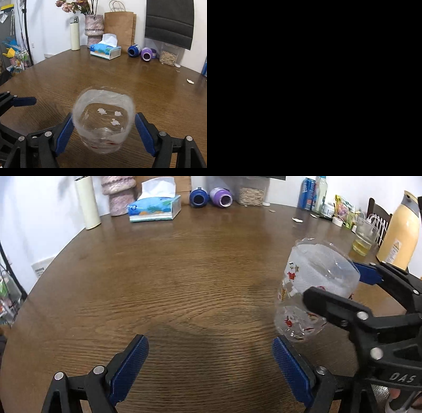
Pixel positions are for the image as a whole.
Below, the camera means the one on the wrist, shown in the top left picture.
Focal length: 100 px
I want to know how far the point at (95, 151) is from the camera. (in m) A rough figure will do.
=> The point at (95, 151) sits about 0.14 m away.
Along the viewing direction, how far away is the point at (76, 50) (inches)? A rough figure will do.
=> Maybe 25 in.
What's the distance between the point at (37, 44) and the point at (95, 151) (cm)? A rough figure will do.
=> 162 cm
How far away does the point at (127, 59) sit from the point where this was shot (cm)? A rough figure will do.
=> Estimated at 50 cm.
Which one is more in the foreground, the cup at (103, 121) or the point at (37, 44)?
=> The cup at (103, 121) is nearer.
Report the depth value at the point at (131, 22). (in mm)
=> About 504 mm.
